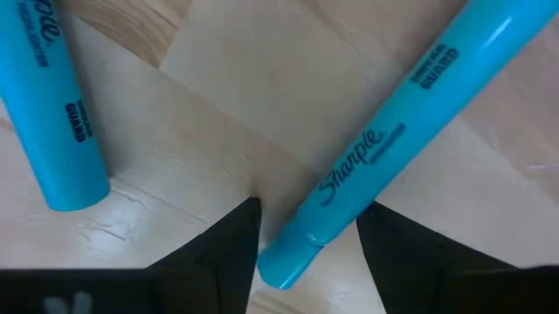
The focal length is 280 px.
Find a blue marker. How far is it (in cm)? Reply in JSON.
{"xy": [498, 24], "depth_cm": 6.5}
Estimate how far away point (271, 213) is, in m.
0.110
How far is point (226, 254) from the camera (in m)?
0.064
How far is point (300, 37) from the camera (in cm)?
8.2
